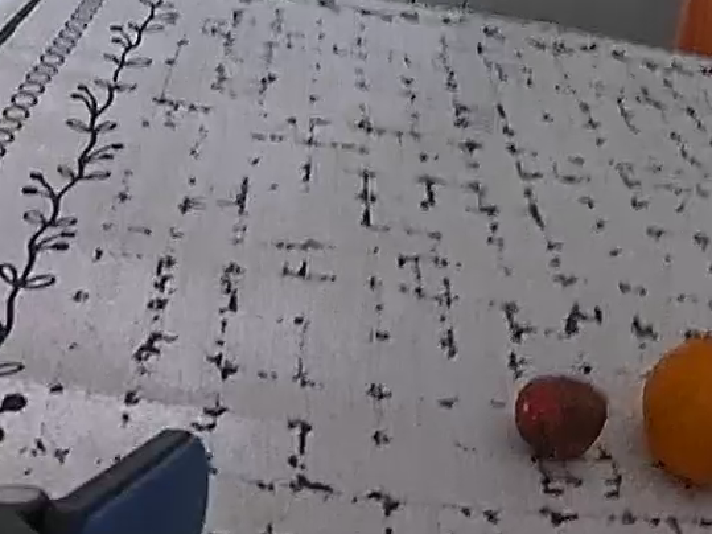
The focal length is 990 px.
If we moved the dark red fruit at (559, 414) instead of the camera, which way sideways would it need to go to be horizontally centred in the photo?
[A] left [B] right
Answer:
A
Is the width of the dark red fruit at (559, 414) greater than 50 millimeters?
[A] No [B] Yes
Answer:
A
